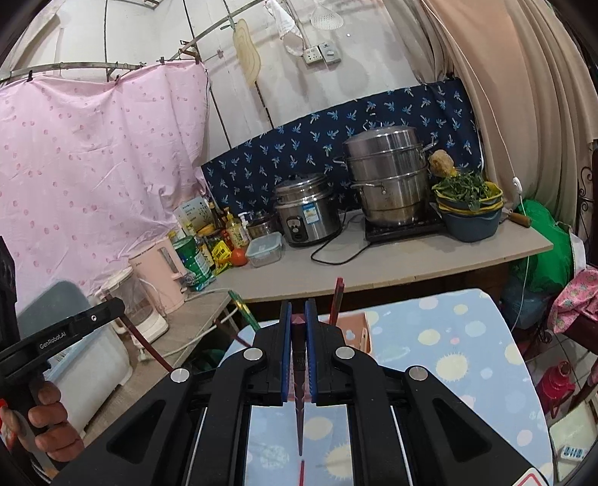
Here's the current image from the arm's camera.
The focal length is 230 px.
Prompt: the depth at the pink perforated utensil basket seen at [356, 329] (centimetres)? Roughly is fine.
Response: 36 centimetres, roughly.

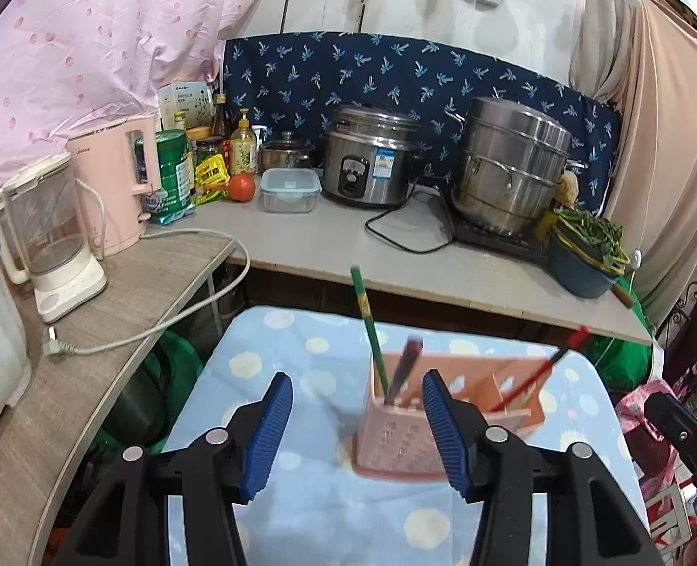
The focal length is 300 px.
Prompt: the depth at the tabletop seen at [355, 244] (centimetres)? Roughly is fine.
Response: 63 centimetres, roughly.

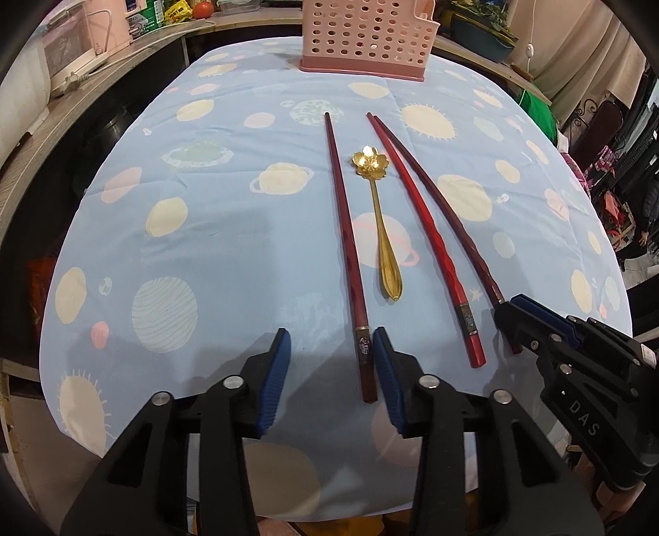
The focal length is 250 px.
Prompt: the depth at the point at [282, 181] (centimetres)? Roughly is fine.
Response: 17 centimetres, roughly.

